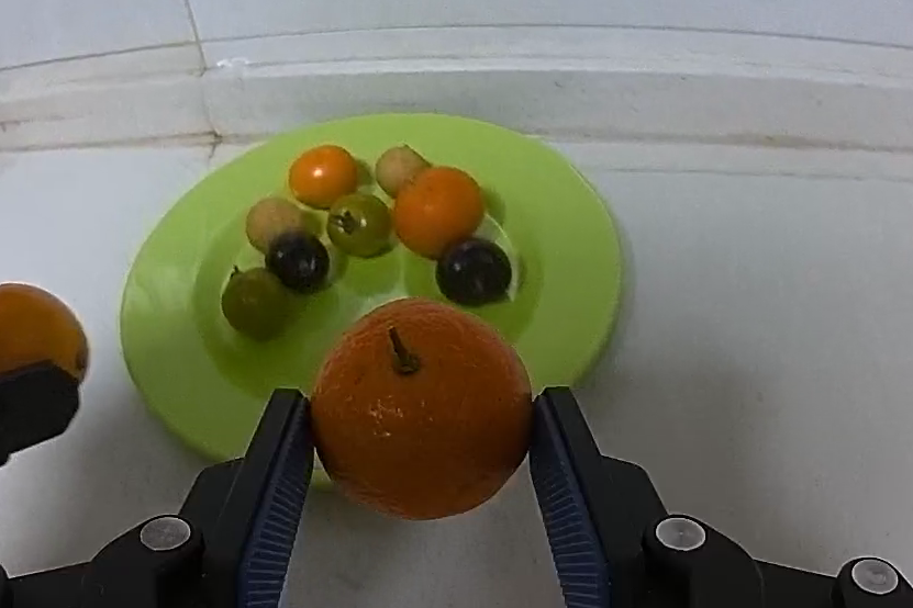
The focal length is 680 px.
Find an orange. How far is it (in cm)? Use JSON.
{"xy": [420, 392], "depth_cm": 10.5}
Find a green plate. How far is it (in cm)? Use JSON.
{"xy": [200, 372], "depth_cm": 25.9}
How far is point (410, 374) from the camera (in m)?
0.11
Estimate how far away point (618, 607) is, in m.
0.07
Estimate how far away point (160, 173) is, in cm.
39.6
